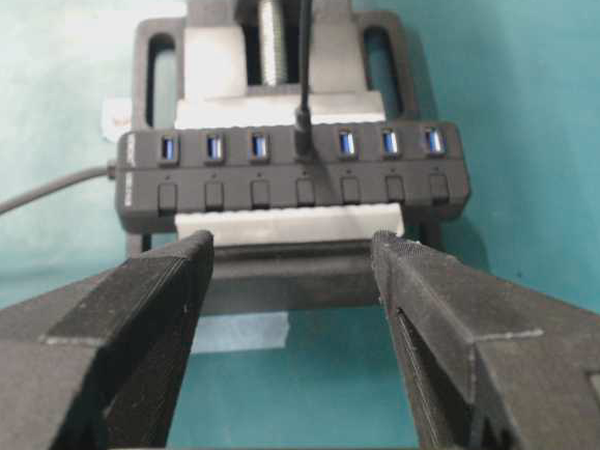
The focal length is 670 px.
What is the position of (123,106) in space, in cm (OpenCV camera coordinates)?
(-10.2, -6.8, 38.8)

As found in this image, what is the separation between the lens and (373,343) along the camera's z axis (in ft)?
1.091

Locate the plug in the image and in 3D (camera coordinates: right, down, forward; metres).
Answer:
[303,122], at (0.001, -0.044, 0.294)

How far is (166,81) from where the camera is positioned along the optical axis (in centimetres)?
40.1

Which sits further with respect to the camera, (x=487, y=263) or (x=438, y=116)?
(x=438, y=116)

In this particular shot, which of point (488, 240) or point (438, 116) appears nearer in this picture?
point (488, 240)

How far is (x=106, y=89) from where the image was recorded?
395mm

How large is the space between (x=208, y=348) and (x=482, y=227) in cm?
16.0

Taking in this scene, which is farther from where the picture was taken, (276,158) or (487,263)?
(487,263)

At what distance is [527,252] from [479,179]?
49mm

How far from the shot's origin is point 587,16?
0.439m

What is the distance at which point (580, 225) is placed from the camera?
14.53 inches

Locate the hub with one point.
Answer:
(174,195)

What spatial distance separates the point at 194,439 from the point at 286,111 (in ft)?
0.526

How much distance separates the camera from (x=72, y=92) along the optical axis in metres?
0.393

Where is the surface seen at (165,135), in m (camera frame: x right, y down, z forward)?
(-0.063, -0.042, 0.315)

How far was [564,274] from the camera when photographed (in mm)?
355

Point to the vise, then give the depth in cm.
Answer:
[278,61], 35.4 cm

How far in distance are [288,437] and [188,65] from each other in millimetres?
202

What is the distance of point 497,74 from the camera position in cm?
41.3
